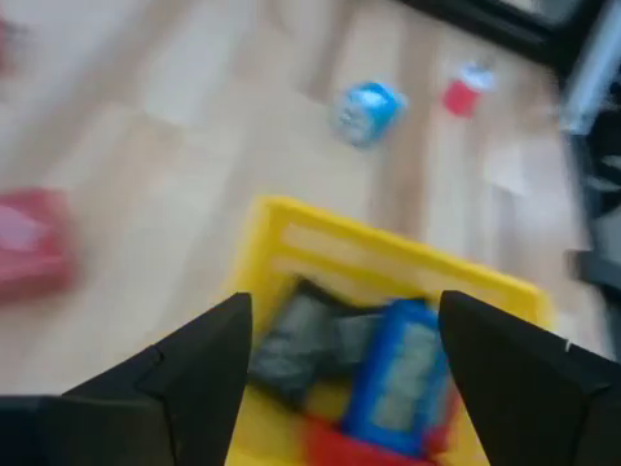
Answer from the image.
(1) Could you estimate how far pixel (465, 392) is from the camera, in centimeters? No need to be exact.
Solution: Somewhere near 9 centimeters.
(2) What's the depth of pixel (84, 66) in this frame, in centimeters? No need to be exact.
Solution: Close to 29 centimeters.
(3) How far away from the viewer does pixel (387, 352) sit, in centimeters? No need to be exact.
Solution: Close to 19 centimeters.
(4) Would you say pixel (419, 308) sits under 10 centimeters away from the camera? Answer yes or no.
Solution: no
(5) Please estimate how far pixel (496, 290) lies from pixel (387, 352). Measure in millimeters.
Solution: Looks like 72 millimeters.
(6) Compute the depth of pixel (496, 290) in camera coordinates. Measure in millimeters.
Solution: Somewhere near 215 millimeters.
